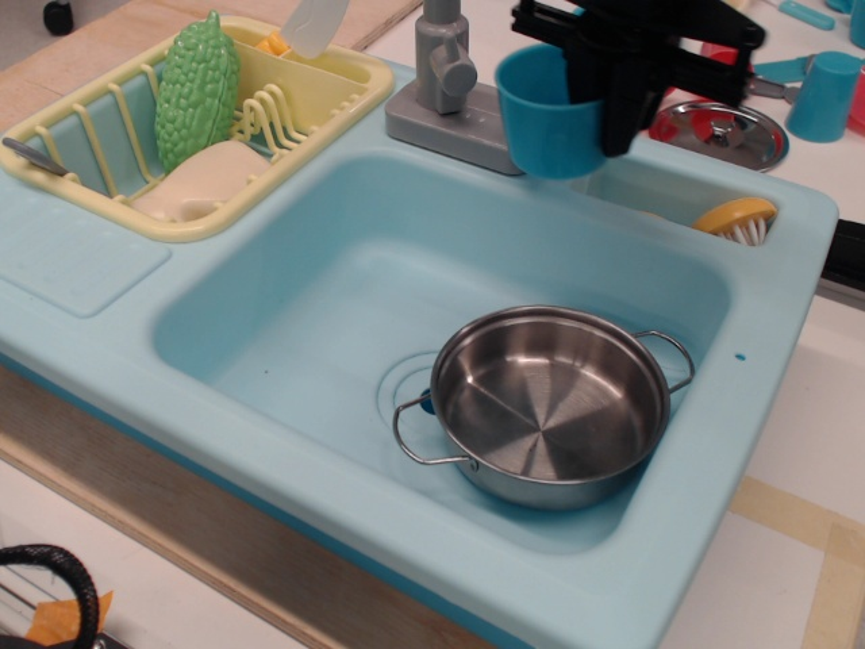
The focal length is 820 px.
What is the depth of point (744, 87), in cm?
30.0
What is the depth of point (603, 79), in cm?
34.1
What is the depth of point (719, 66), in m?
0.307
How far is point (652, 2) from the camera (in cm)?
29.1
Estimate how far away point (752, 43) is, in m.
0.286
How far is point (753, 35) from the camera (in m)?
0.288
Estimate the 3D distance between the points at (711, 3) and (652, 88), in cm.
3.5
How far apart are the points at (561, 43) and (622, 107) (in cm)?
3.7
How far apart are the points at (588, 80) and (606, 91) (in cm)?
1.9
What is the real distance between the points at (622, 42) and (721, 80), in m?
0.042
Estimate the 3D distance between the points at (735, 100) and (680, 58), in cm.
2.6
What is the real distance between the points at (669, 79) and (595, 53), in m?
0.030
